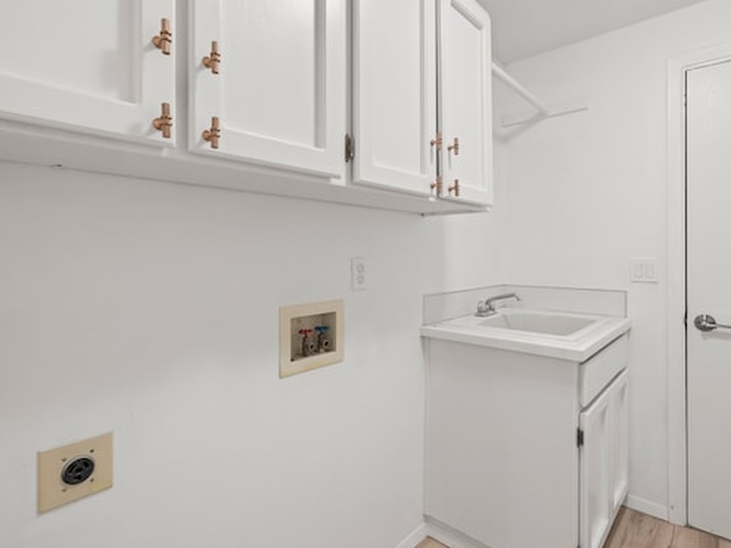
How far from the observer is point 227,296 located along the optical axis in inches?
45.0

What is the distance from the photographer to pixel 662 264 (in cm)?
189

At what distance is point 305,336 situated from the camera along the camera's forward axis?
53.7 inches

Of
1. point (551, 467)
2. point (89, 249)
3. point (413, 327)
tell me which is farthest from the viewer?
point (413, 327)

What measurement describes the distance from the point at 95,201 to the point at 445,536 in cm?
184

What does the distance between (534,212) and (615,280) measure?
573 millimetres

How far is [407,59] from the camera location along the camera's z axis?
1.21 m

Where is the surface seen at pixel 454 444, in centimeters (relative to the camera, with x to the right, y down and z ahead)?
(38, 72, 172)

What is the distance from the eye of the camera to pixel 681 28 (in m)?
1.81

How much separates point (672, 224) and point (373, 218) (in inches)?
56.8

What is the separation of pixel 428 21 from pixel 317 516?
1660mm

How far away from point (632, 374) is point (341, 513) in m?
1.56

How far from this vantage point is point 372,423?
62.0 inches

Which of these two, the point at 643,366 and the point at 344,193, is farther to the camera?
the point at 643,366

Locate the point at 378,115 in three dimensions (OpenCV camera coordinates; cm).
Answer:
(4, -44, 113)

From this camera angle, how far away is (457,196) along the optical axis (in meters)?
1.41

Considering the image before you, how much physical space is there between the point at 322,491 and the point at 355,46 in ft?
4.52

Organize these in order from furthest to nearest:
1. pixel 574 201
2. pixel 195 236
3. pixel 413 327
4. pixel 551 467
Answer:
pixel 574 201 > pixel 413 327 > pixel 551 467 > pixel 195 236

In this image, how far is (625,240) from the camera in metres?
2.00

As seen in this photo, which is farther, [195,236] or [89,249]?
[195,236]

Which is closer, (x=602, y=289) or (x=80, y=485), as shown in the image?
(x=80, y=485)

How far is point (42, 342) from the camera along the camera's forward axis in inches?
33.5

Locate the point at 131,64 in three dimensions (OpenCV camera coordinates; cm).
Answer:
(-39, -35, 69)
